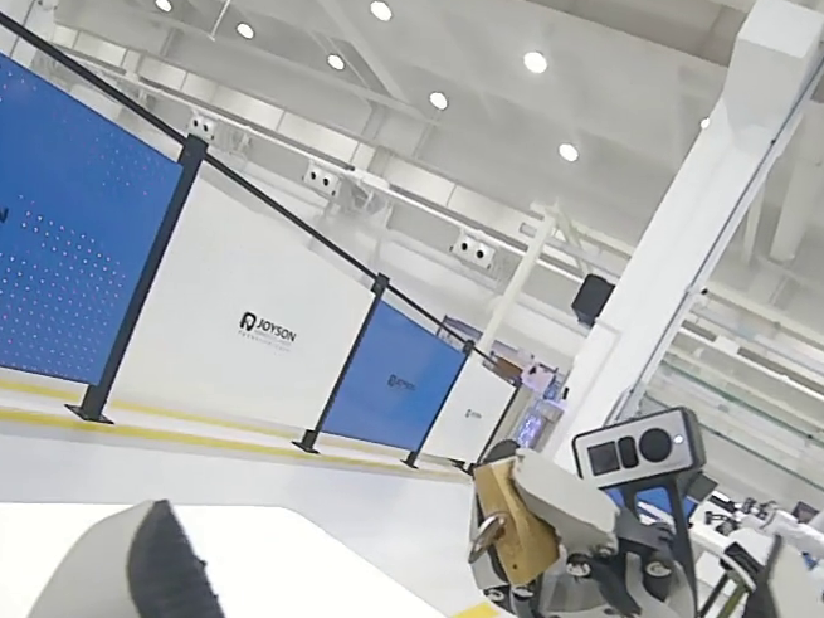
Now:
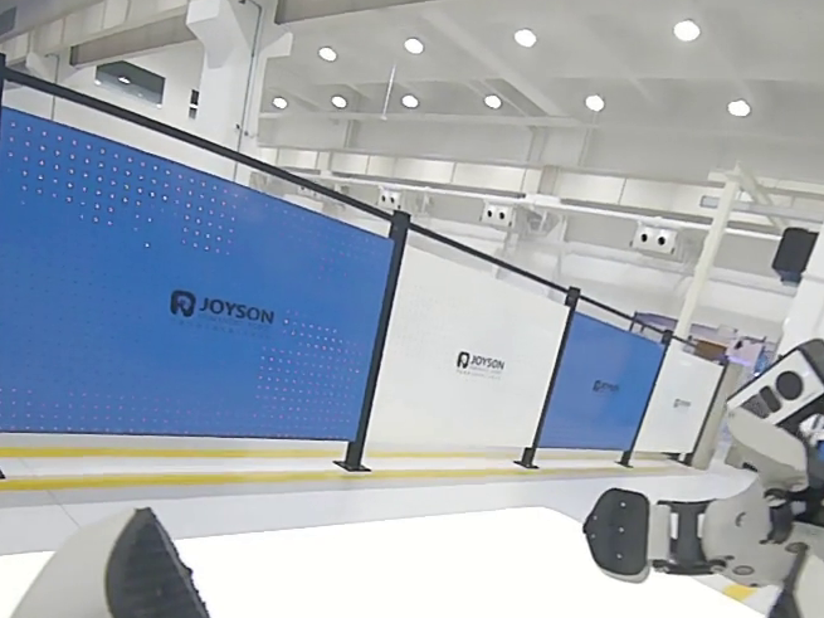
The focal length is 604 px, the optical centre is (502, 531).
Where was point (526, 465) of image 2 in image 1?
[306, 448]
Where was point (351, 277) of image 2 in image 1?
[132, 198]
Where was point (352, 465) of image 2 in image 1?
[90, 413]
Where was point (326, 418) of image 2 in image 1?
[63, 352]
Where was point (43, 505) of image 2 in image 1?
out of view
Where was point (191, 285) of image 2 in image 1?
out of view
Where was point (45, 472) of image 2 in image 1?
out of view
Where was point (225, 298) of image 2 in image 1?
out of view
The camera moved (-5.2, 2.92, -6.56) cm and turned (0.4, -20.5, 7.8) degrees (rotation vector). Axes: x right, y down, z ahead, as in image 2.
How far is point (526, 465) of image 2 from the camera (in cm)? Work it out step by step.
Match in image 1: (306, 448)
Lens distortion: small
With the camera's turn undone = (306, 448) rotated by (-0.4, 20.5, -7.8) degrees = (519, 468)
Disparity in x = 519 - 526 = -7 px, too small to triangulate
Depth by eye ≈ 391.0 cm
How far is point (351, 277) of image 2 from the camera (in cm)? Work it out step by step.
Match in image 1: (132, 198)
Lens distortion: too large to triangulate
Depth by eye ≈ 249.1 cm
